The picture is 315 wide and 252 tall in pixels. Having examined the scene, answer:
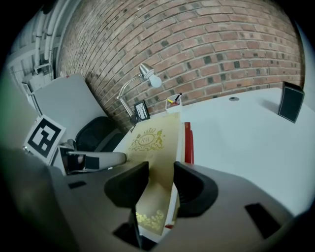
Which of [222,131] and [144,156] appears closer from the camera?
[144,156]

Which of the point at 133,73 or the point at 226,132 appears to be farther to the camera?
the point at 133,73

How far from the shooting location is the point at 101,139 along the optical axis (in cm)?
54.1

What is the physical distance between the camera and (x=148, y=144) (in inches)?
5.12

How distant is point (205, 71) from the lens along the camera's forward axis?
0.323 m

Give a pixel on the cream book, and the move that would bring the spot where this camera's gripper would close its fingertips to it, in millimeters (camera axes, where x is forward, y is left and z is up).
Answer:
(152, 140), offset (25, 7, 27)

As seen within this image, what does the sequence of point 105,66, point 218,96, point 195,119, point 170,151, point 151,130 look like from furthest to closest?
point 105,66, point 218,96, point 195,119, point 151,130, point 170,151

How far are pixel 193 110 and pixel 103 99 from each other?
83.7cm

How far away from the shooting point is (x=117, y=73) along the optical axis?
449mm

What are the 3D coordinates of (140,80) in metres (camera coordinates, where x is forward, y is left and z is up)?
(0.455, 0.136, 0.311)

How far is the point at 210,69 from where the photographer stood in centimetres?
30.6

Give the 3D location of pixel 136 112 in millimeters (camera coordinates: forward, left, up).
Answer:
(596, 198, 115)

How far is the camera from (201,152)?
19.3 centimetres

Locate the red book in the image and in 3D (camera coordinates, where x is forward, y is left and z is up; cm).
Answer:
(188, 145), at (17.4, -6.9, -5.0)

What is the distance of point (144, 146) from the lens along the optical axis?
0.131 m

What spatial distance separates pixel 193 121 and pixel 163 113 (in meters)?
0.252

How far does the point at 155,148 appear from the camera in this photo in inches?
4.73

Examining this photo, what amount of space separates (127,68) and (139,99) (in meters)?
0.250

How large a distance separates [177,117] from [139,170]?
10.8 cm
